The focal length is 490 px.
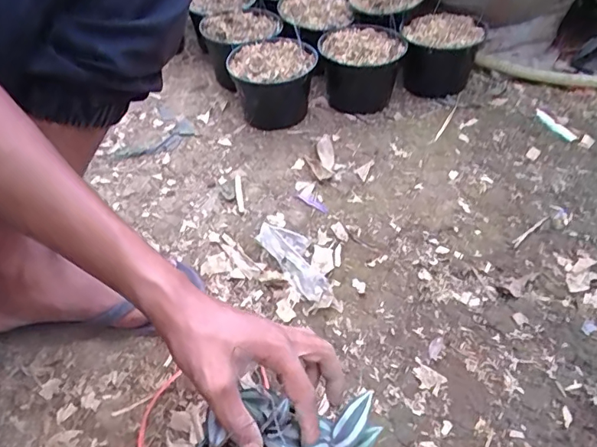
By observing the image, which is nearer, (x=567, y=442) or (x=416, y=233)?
(x=567, y=442)

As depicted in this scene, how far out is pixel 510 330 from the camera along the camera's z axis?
567 millimetres

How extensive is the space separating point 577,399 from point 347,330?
25.0 centimetres

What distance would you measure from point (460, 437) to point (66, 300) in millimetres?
442

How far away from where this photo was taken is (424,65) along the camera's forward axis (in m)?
0.832

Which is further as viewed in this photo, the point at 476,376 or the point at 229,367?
the point at 476,376

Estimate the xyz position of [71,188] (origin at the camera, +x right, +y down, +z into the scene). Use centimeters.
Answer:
(-16.8, -2.6, 36.3)

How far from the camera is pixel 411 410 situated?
51.6 cm

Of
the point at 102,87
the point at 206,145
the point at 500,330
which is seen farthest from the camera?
the point at 206,145

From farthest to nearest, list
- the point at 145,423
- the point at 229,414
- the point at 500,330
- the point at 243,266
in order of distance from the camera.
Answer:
the point at 243,266 > the point at 500,330 > the point at 145,423 > the point at 229,414

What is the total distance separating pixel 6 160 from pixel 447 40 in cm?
70.5

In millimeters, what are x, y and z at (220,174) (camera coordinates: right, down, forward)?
(-122, -77, 771)

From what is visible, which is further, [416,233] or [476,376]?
[416,233]

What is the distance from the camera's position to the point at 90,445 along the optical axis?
19.56 inches

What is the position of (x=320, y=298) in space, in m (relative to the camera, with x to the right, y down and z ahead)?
(0.027, 0.092, 0.604)

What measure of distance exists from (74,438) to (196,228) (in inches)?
11.62

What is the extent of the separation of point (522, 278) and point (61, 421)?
1.831 ft

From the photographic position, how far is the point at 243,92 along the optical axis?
818 mm

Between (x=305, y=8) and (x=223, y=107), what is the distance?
23.7cm

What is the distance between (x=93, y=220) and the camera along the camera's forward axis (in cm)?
36.2

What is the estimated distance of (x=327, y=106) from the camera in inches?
34.29

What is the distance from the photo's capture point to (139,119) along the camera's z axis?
0.886 meters

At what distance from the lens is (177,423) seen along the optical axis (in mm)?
516
